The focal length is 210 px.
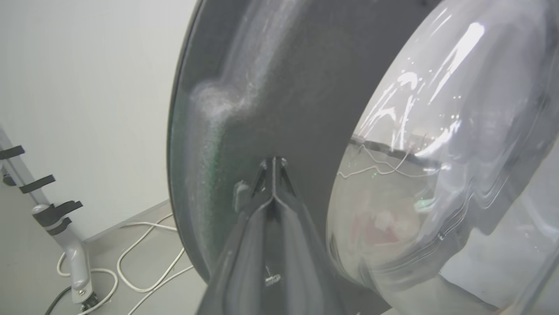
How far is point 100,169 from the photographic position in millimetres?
721

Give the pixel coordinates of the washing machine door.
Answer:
(262, 88)
